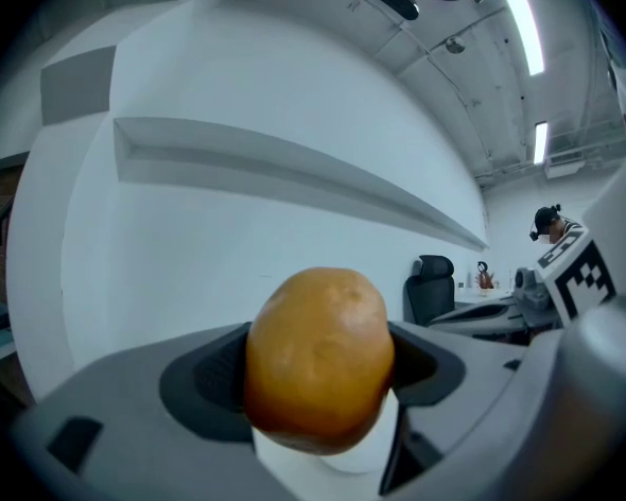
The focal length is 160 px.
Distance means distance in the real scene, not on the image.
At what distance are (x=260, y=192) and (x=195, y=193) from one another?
8.84 inches

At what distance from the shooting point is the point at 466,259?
1696 mm

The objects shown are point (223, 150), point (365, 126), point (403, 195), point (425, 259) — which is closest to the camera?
point (223, 150)

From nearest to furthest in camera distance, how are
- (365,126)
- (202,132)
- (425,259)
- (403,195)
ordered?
(202,132), (365,126), (403,195), (425,259)

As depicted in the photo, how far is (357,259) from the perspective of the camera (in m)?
0.736

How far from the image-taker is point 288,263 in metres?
0.586

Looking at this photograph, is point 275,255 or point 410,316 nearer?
point 275,255

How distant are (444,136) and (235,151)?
102.77 inches

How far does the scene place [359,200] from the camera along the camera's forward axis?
0.771 meters

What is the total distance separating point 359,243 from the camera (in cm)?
74.8

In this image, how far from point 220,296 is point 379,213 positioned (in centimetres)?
83.9

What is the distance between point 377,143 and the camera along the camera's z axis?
0.658 meters

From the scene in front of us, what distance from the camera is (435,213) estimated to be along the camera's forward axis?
1012mm

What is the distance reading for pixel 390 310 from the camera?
830 millimetres

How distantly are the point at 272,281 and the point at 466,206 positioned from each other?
2.383m

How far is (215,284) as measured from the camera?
1.548 feet

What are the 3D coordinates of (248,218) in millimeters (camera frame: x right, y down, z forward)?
(-224, -111, 532)

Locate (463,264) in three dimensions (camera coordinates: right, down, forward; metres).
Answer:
(1.941, 0.205, 1.594)

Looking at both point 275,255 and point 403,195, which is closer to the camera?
point 275,255

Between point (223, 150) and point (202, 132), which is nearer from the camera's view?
point (202, 132)

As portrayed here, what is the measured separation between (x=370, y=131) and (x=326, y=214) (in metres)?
0.497

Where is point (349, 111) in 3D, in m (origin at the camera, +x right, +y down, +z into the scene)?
(0.165, -0.652, 0.593)

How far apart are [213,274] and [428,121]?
2.333 metres
